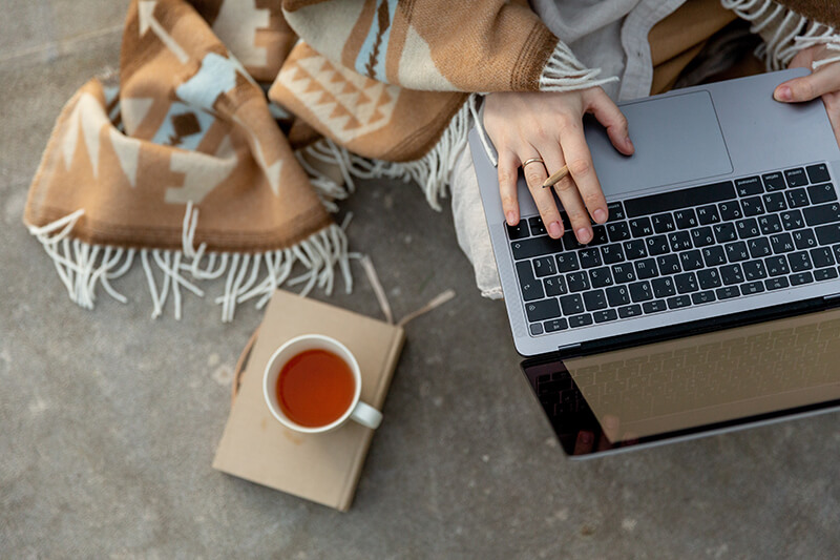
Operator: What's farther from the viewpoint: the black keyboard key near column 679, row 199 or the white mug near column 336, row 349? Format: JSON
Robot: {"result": "white mug"}
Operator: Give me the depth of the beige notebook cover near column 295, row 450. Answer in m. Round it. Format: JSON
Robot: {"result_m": 1.01}
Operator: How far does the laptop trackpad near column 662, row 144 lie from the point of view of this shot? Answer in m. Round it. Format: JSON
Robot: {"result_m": 0.84}
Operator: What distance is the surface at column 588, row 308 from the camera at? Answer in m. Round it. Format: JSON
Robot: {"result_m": 0.81}
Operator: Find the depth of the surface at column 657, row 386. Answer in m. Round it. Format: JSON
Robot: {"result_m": 0.84}
